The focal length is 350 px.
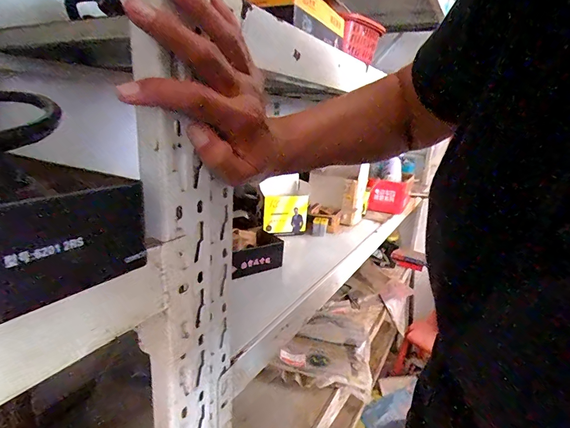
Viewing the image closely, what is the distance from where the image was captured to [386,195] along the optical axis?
1.086 m

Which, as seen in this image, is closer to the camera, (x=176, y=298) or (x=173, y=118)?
(x=173, y=118)

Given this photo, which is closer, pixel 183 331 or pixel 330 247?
pixel 183 331

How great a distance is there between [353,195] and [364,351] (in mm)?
430

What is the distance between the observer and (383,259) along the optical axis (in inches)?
59.61

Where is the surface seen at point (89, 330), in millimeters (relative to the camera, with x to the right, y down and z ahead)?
(-114, 68, 202)

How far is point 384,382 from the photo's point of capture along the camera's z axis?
4.819 ft

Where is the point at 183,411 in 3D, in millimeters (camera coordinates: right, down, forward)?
(-88, 172, 302)

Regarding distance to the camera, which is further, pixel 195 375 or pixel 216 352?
pixel 216 352

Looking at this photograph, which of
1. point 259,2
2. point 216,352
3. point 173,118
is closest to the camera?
point 173,118

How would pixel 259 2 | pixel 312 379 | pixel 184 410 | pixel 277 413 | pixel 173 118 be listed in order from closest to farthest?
pixel 173 118, pixel 184 410, pixel 259 2, pixel 277 413, pixel 312 379

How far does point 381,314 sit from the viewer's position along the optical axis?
4.024ft

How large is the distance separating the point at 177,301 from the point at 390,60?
5.407 feet

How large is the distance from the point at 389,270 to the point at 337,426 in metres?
0.657

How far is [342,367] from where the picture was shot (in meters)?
0.878

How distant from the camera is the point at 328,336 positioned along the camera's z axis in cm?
104.5

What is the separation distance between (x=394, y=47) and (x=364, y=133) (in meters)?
1.384

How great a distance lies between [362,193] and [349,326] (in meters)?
0.448

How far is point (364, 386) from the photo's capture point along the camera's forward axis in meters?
0.877

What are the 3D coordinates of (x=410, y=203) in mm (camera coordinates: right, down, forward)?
(457, -39, 1263)

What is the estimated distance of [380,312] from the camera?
122.7 centimetres

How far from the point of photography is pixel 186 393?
301mm

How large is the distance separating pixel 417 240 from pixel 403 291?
1.042 ft
